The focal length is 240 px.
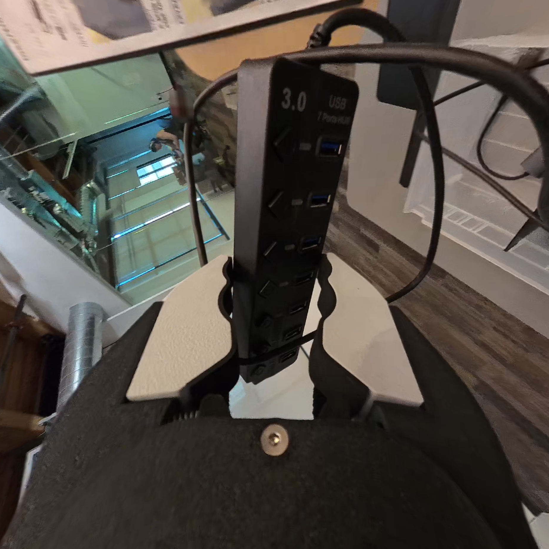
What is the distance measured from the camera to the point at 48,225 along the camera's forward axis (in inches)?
113.25

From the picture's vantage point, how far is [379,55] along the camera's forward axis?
0.065 metres

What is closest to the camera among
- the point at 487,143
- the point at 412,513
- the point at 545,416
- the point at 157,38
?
the point at 412,513

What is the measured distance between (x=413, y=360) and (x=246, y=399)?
112.58 inches

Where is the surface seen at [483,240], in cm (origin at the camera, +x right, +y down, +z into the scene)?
(29.0, -4.7, 32.5)

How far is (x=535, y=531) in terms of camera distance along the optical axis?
153.6cm

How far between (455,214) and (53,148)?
274.79 inches

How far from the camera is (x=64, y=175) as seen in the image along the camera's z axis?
359.6 cm

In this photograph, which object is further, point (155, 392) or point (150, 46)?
point (150, 46)

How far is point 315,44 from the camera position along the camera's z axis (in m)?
0.081

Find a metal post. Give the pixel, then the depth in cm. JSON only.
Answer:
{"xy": [81, 342], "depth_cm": 246.4}

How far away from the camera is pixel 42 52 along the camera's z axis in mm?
296

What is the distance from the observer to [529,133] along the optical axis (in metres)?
0.293

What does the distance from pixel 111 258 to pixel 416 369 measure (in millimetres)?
5432

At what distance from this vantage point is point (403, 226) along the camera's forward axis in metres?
0.549

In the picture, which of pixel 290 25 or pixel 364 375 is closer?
pixel 364 375

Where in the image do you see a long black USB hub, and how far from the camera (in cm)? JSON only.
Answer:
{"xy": [288, 203], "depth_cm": 9.9}

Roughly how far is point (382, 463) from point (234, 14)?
0.382 m

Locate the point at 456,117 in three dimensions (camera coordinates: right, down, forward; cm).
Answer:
(23.8, -20.4, 30.6)
